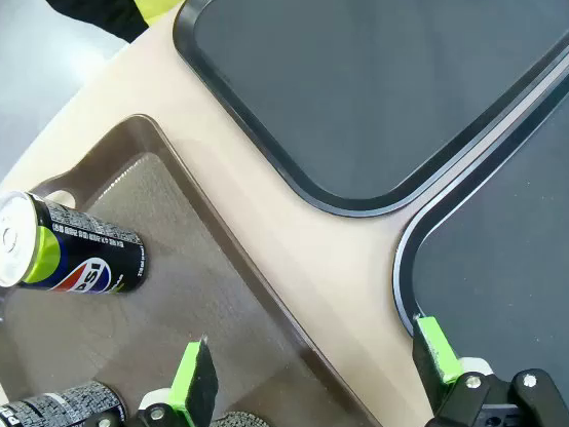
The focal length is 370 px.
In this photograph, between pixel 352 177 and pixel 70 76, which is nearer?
pixel 352 177

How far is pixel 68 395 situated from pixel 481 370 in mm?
254

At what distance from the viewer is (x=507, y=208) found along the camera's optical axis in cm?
22.4

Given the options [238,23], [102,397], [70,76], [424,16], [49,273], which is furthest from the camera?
[70,76]

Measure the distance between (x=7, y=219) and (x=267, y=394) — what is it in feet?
0.644

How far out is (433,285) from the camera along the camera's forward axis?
0.741ft

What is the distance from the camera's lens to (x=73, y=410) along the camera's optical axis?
19.7 cm

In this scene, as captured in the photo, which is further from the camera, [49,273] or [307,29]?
[307,29]

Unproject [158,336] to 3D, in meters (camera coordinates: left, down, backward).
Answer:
(0.094, 0.089, -0.253)

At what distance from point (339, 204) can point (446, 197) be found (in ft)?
0.240

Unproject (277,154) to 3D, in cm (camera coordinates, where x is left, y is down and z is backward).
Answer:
(0.5, -4.1, -25.8)

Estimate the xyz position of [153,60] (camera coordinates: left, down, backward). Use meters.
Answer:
(0.117, -0.136, -0.297)

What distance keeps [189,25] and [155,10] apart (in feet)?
0.396

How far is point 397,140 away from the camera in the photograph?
24.6 centimetres

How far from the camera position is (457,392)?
0.083 metres

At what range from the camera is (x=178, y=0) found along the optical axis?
1.152ft

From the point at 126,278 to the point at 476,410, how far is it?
227 mm

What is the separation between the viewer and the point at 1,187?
0.315m

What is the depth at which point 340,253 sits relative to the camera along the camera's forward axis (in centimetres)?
24.2

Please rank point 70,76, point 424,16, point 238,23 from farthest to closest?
point 70,76
point 238,23
point 424,16

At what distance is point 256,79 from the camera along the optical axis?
0.273 meters

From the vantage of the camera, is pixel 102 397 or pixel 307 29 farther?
pixel 307 29

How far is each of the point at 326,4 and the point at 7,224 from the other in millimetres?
278
